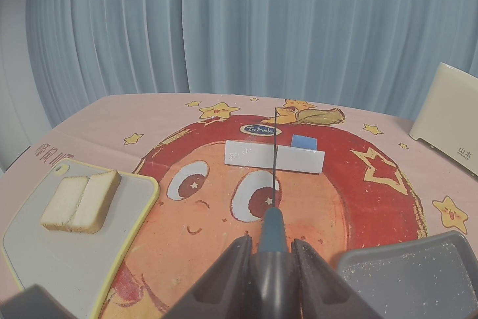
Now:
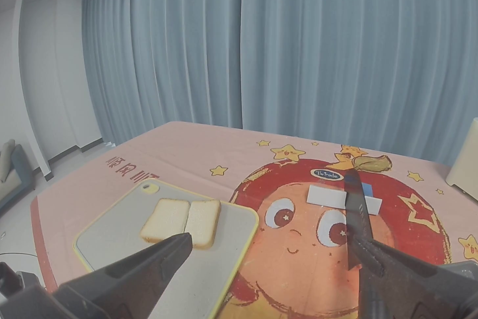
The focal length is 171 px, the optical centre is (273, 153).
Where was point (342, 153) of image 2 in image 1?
[284, 107]
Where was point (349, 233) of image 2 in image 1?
[277, 202]
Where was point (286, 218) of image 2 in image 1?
[194, 186]
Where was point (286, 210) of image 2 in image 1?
[196, 175]
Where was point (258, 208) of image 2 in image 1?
[161, 177]
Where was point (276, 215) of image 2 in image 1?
[183, 184]
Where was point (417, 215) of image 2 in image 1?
[376, 173]
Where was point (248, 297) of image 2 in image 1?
[131, 296]
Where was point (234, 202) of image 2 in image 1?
[138, 172]
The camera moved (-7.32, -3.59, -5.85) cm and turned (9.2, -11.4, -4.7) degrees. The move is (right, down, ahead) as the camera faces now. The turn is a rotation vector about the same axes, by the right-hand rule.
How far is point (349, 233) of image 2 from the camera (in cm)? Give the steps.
Same point in image 1: (277, 202)
Lens distortion: too large to triangulate
Estimated depth: about 20.0 cm
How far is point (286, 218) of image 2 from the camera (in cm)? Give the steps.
Same point in image 1: (194, 186)
Lens distortion: too large to triangulate
Estimated depth: about 23.8 cm
